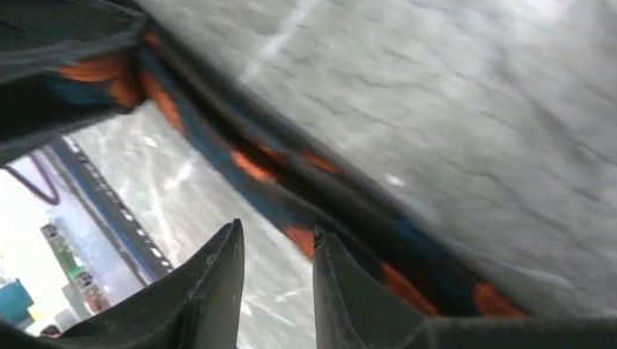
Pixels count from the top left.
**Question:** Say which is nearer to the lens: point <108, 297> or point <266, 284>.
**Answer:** point <266, 284>

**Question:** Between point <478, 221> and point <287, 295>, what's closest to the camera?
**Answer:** point <478, 221>

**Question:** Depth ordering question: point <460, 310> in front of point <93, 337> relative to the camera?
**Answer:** no

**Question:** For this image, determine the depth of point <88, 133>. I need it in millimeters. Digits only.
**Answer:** 366

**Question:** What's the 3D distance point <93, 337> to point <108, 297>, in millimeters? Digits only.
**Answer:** 855

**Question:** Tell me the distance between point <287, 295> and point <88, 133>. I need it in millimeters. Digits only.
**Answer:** 219

